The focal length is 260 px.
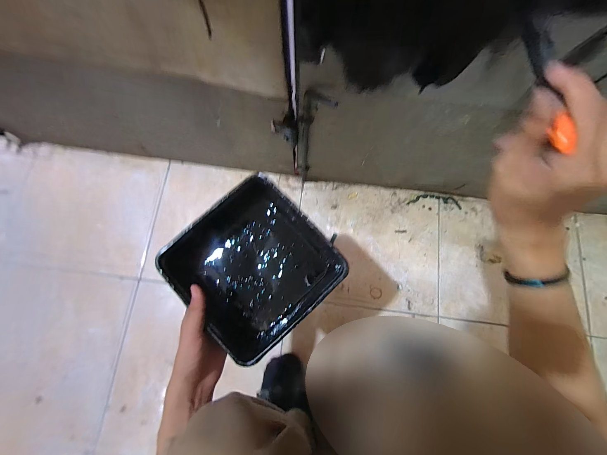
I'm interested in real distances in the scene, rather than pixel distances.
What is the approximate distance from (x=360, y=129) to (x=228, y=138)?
29.9cm

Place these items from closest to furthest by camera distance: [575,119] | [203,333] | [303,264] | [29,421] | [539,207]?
1. [575,119]
2. [539,207]
3. [203,333]
4. [303,264]
5. [29,421]

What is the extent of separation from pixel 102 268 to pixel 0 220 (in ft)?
1.165

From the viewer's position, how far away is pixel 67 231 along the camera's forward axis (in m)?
0.754

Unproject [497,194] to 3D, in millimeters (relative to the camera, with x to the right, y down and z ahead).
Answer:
(193, -33, 257)

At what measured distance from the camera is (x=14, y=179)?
781 mm

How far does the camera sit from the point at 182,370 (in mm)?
330

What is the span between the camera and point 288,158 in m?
0.671

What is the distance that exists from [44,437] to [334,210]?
927 millimetres

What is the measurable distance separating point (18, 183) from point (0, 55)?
0.497 meters

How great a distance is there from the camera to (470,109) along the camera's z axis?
40.9cm

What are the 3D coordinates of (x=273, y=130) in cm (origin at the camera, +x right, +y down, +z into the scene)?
(-6.2, -20.4, 54.3)

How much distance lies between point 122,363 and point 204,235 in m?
0.515

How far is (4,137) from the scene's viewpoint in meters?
0.780

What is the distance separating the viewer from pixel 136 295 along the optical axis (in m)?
0.695

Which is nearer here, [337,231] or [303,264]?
[303,264]

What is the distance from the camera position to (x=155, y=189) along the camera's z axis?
0.764m

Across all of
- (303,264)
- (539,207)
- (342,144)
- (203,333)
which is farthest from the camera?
(342,144)

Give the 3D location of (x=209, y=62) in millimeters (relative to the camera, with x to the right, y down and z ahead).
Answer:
(-134, -234, 367)

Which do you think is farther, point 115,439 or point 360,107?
point 115,439

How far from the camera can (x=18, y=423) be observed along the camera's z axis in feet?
2.132

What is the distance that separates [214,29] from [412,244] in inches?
25.79
